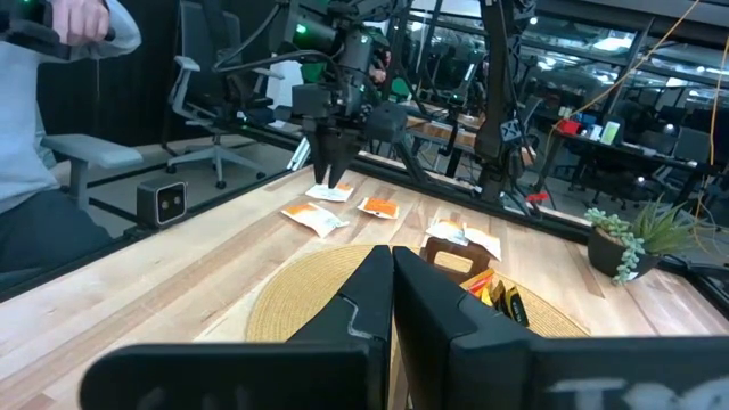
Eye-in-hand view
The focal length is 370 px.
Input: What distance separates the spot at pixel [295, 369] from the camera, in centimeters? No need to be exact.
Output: I'd estimate 3 cm.
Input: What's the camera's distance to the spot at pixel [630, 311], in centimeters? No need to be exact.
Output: Close to 50 cm.
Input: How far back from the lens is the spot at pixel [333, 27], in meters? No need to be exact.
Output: It's 0.46 m away.
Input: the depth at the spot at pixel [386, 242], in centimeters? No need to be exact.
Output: Depth: 53 cm.
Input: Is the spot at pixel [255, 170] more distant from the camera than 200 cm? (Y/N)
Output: Y
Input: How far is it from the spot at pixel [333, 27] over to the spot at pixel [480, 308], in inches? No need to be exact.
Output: About 18 in.
